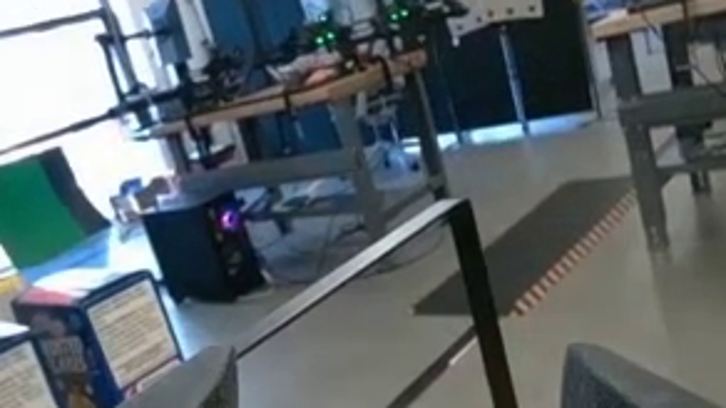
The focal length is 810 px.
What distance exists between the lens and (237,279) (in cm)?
343.0

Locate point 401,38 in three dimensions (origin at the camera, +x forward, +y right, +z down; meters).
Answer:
(3.457, 0.160, -0.688)

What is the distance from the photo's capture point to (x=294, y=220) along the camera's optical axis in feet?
12.923

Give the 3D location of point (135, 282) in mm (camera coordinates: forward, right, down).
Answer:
(398, -113, 39)

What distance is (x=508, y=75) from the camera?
14.233 feet

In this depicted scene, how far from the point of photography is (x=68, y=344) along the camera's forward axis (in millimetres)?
390

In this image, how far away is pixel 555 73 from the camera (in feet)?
13.896

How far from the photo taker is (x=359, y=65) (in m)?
3.330

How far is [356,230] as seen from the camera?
3.743 m

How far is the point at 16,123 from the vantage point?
4683mm

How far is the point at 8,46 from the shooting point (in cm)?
469.1
